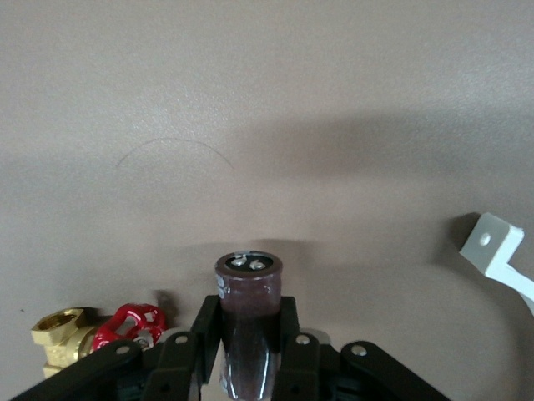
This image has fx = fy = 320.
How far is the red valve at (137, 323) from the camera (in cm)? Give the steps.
Physical size ≈ 3.5 cm
Opposite edges: (99, 328), (164, 321)
Apparent size = √((164 - 99)² + (328 - 321)²) = 65 px
Depth = focal length · physical size / apparent size = 320 · 3.5 / 65 = 17.2 cm
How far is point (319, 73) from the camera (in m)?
0.16
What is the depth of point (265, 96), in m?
0.16
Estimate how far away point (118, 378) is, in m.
0.10
